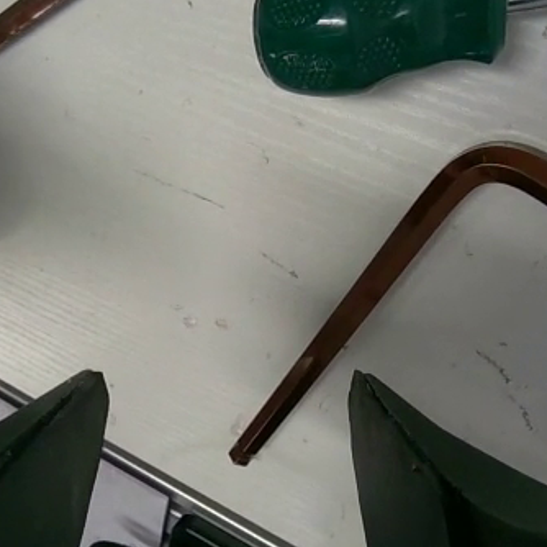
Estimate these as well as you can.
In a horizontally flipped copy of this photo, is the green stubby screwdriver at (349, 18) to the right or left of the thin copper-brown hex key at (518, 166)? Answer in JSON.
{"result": "right"}
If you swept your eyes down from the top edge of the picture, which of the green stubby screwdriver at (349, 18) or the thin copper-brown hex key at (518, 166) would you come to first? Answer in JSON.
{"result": "the green stubby screwdriver"}
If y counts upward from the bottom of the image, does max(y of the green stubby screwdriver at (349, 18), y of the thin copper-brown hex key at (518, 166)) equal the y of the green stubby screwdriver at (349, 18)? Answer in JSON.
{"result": "yes"}
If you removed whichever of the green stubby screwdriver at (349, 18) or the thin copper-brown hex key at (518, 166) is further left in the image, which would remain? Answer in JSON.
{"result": "the thin copper-brown hex key"}
